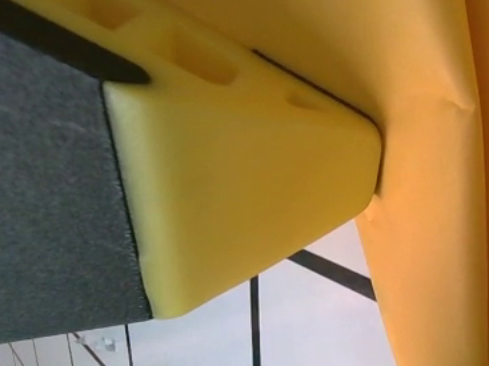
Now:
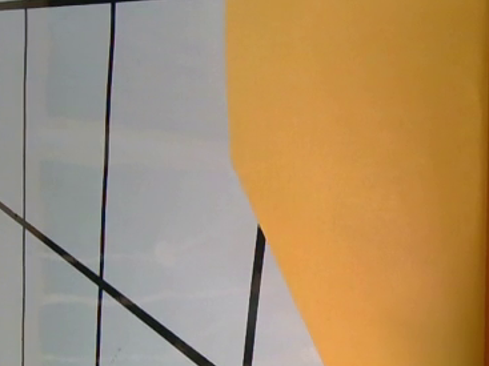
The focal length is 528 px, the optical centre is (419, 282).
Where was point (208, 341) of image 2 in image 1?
hidden
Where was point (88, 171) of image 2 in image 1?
hidden
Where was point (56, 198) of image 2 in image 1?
hidden
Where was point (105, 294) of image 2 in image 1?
hidden
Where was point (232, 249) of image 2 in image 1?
hidden
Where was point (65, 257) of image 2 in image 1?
hidden
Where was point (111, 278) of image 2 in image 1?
hidden
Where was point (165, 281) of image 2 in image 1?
hidden
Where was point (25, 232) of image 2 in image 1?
hidden
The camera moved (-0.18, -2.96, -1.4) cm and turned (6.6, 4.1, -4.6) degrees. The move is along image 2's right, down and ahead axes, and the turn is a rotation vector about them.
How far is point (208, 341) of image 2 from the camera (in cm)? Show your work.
Match in image 1: hidden, so can't triangulate
Depth ≈ 14.7 cm
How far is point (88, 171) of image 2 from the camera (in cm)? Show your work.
Match in image 1: hidden, so can't triangulate
Depth ≈ 19.7 cm
